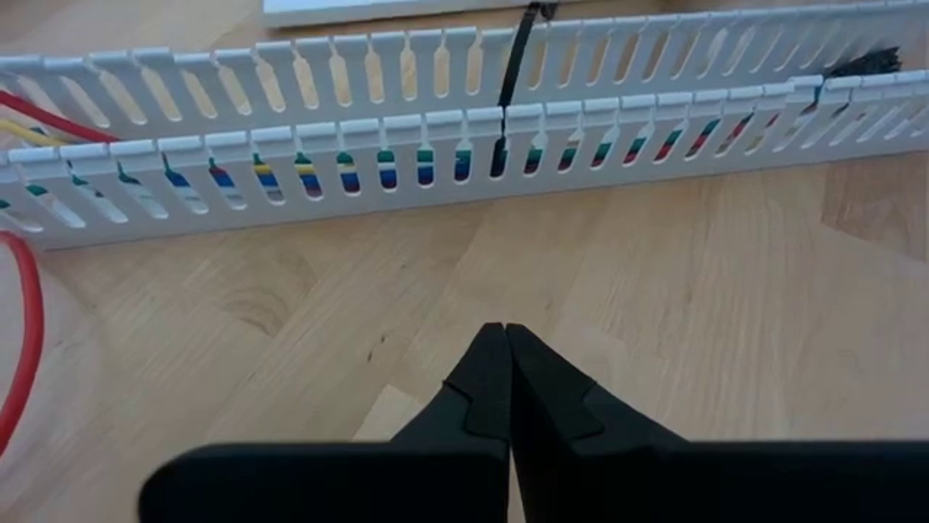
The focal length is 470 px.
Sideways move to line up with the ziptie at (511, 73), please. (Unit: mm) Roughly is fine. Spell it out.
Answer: seven millimetres to the right
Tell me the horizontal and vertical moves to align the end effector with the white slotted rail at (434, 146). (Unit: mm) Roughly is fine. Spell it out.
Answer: twenty-two millimetres to the left, thirty-eight millimetres up
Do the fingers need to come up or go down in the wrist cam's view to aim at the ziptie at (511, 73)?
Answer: up
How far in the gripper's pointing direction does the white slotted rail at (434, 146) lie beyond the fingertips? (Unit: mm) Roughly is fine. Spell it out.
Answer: seventy-nine millimetres
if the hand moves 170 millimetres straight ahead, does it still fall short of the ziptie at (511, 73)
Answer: nope
